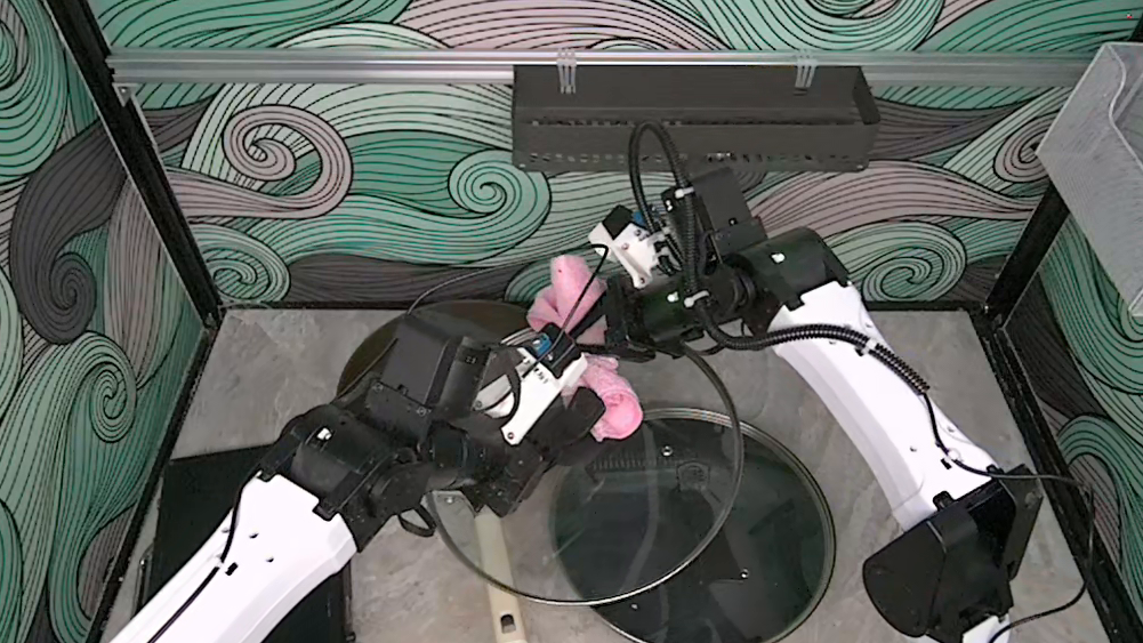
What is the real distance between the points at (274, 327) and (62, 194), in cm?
34.2
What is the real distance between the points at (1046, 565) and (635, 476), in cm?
48.7
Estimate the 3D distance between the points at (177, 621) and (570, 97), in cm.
71.7
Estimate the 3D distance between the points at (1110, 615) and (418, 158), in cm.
99.9
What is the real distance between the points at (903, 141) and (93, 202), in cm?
100.5
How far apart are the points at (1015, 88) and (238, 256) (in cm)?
106.2
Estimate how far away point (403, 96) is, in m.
1.028
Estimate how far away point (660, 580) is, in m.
0.709
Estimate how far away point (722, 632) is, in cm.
95.2
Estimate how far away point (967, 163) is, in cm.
110.0
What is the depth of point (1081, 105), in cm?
95.2
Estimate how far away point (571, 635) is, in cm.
91.8
